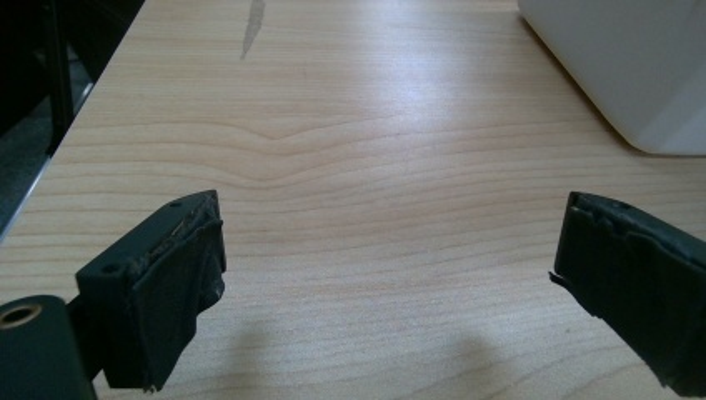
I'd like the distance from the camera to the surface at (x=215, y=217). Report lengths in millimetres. 85
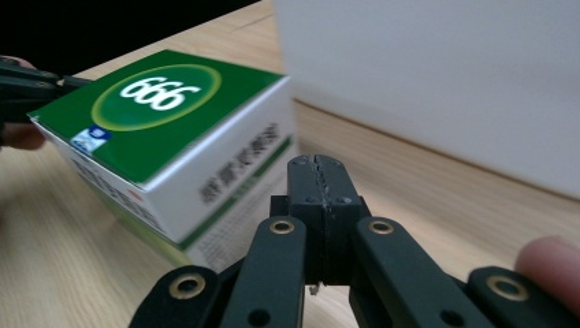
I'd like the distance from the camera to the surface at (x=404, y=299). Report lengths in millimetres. 50
